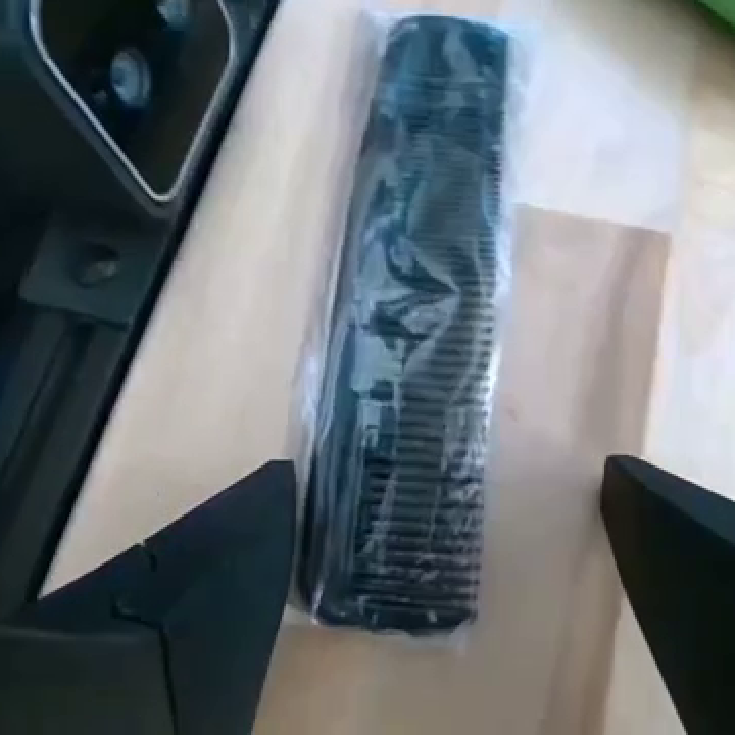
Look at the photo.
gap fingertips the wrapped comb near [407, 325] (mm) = 32
